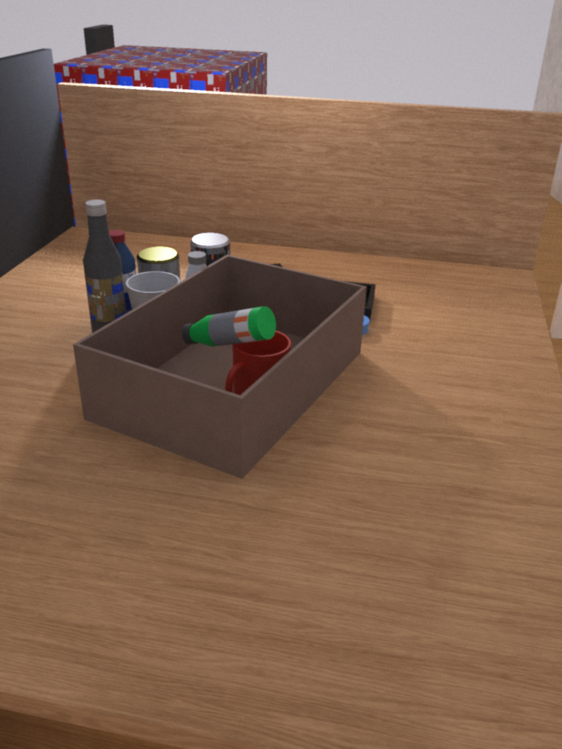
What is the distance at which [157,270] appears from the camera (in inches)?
47.90

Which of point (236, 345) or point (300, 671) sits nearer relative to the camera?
point (300, 671)

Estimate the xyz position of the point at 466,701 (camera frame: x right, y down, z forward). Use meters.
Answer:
(0.165, 0.292, 0.627)

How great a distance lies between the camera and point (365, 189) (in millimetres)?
1546

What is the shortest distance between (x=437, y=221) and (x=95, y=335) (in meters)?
0.89

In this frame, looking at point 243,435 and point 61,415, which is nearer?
point 243,435

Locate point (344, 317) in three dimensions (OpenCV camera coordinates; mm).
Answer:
(95, -85, 1060)

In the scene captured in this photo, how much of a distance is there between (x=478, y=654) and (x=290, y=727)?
0.20 m

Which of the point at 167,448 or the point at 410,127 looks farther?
the point at 410,127

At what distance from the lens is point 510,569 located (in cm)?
76.5

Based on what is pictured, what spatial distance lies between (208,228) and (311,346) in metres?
0.79

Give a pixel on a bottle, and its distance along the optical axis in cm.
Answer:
(102,269), 111.6 cm

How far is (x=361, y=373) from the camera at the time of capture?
1.12 m

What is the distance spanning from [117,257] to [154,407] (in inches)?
13.21

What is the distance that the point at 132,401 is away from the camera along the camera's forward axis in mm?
922

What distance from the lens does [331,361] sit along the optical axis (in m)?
1.06

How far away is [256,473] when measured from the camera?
0.90 m

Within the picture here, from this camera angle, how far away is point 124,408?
93.5 centimetres
